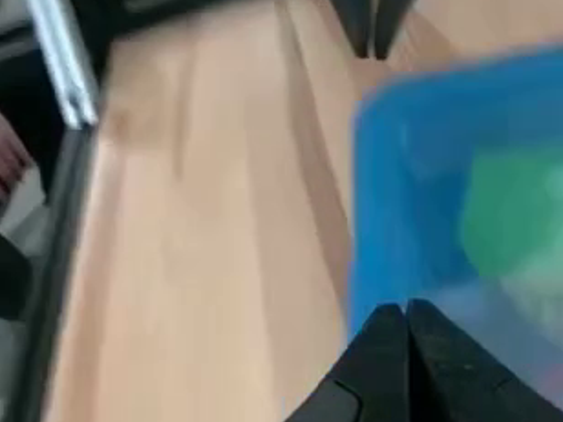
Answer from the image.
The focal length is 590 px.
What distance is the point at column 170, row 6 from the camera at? It's about 493 mm away.
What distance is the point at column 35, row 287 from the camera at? It's about 313 mm away.
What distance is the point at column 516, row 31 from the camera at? It's about 336 mm away.
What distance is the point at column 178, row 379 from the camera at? It's about 244 mm away.
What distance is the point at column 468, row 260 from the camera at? It's about 227 mm away.
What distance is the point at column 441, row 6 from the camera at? It's about 384 mm away.
